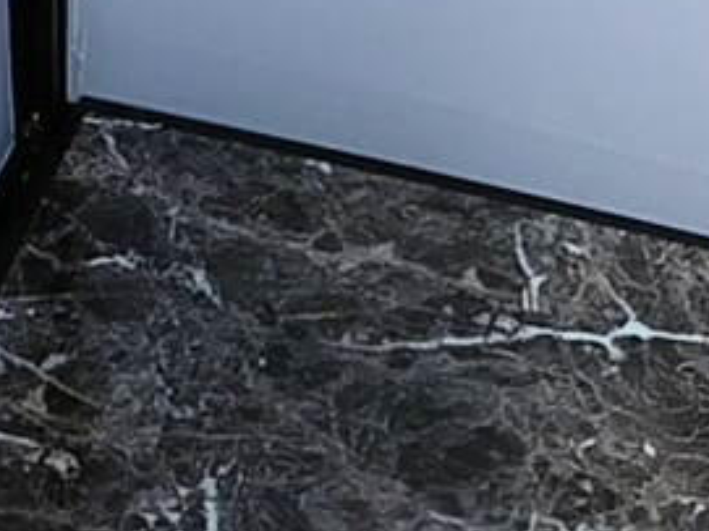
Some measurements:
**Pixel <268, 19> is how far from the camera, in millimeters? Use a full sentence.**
Pixel <268, 19> is at a depth of 528 millimeters.

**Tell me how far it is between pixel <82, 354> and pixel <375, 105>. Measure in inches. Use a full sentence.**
Between pixel <82, 354> and pixel <375, 105>, the distance is 9.7 inches.

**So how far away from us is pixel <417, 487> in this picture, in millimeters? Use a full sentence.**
From the lens, pixel <417, 487> is about 421 millimeters away.

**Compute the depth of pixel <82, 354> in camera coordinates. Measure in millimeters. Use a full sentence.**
The depth of pixel <82, 354> is 431 millimeters.

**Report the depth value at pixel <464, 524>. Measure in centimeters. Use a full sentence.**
Measured from the camera, pixel <464, 524> is 41.2 centimeters away.

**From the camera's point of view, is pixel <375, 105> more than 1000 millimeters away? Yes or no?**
no

